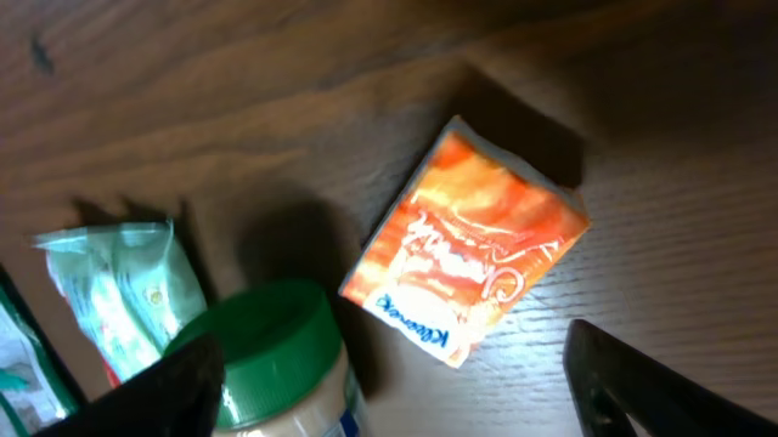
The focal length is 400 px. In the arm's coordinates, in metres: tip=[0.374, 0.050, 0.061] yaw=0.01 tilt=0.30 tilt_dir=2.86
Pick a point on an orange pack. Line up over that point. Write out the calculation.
Orange pack: at (468, 254)
Going straight down, the gripper lands at: (421, 281)
Gap right in the picture ~ 0.014 m
Gap up in the picture ~ 0.012 m
Picture right, in the arm's axes = (cos(yaw), sin(yaw)) = (cos(0.01), sin(0.01)) = (1.000, 0.010)
Picture up, in the arm's axes = (-sin(yaw), cos(yaw)) = (-0.010, 1.000)
Move = gap right * picture right + gap up * picture up = 0.014 * (1.000, 0.010) + 0.012 * (-0.010, 1.000) = (0.014, 0.012) m
Target = tip + move = (0.374, 0.050) + (0.014, 0.012) = (0.388, 0.062) m
Length of the move = sqrt(0.014**2 + 0.012**2) = 0.018 m
Lined up already (within 0.02 m)? 0.018 < 0.02, so yes
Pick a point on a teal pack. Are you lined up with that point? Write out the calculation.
Teal pack: at (116, 291)
Going straight down, the gripper lands at: (421, 281)
Gap right in the picture ~ -0.148 m
Gap up in the picture ~ -0.033 m
Picture right, in the arm's axes = (cos(yaw), sin(yaw)) = (cos(0.01), sin(0.01)) = (1.000, 0.010)
Picture up, in the arm's axes = (-sin(yaw), cos(yaw)) = (-0.010, 1.000)
Move = gap right * picture right + gap up * picture up = -0.148 * (1.000, 0.010) + (-0.033) * (-0.010, 1.000) = (-0.148, -0.034) m
Target = tip + move = (0.374, 0.050) + (-0.148, -0.034) = (0.226, 0.016) m
Length of the move = sqrt((-0.148)**2 + (-0.034)**2) = 0.152 m
Lined up (within 0.02 m)? 0.152 >= 0.02, so no
